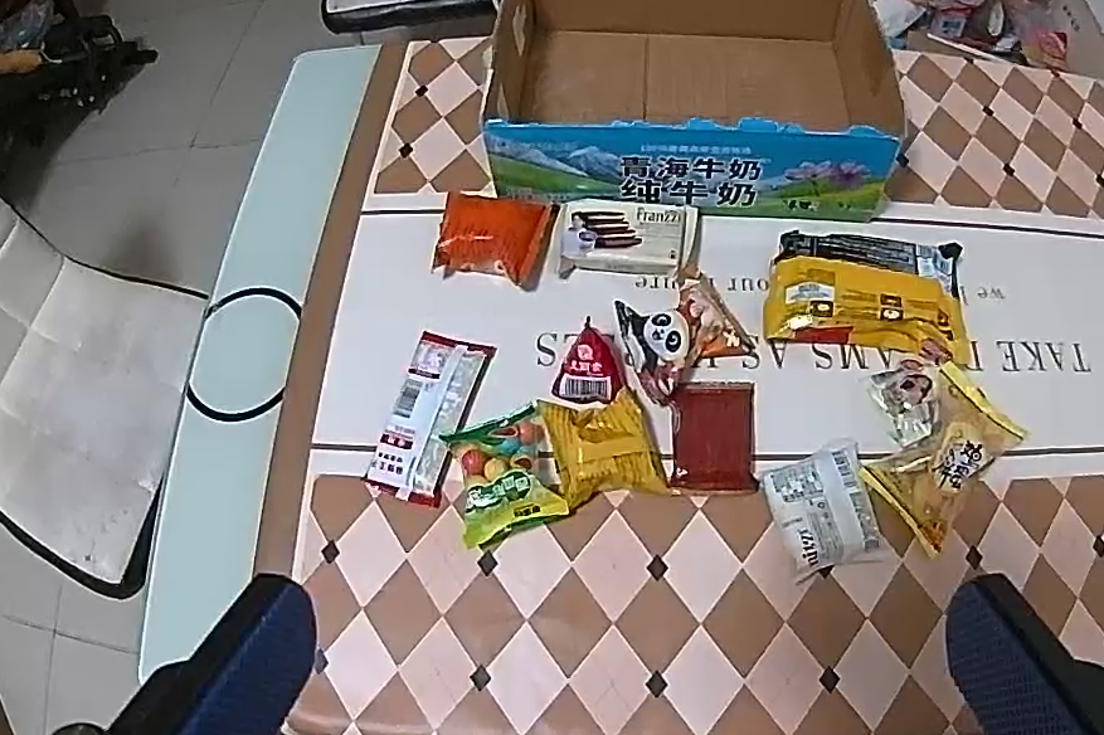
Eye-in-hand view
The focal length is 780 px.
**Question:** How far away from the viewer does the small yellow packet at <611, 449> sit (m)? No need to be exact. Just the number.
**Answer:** 0.40

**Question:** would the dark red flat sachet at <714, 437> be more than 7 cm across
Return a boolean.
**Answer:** False

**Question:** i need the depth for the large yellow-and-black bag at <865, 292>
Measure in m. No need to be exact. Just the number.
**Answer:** 0.44

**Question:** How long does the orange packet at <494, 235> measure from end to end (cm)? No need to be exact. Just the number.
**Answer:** 7

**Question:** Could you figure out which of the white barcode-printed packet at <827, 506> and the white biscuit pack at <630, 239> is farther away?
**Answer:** white biscuit pack

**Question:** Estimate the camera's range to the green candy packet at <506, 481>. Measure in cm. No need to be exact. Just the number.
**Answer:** 39

